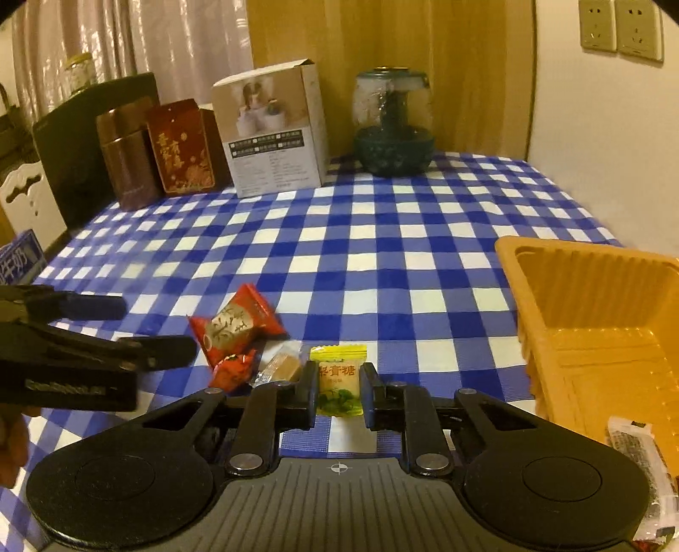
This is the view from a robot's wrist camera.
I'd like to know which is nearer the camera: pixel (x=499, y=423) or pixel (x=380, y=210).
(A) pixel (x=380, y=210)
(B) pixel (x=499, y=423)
(B) pixel (x=499, y=423)
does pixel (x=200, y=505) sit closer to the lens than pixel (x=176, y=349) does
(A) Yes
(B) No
(A) Yes
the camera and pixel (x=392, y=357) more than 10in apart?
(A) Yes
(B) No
(B) No
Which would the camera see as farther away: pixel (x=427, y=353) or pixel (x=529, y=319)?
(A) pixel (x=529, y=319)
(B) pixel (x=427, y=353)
(B) pixel (x=427, y=353)
